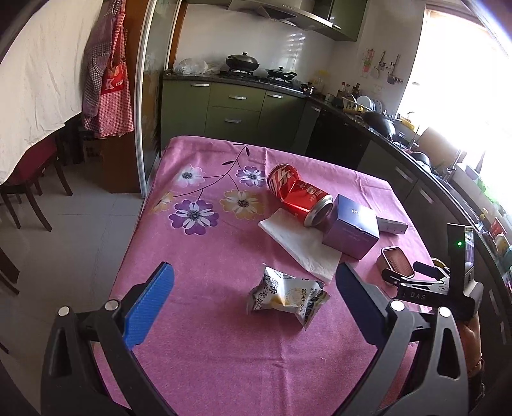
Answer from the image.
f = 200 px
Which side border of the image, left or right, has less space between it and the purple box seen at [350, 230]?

Right.

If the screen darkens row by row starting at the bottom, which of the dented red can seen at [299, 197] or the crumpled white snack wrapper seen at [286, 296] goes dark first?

The crumpled white snack wrapper.

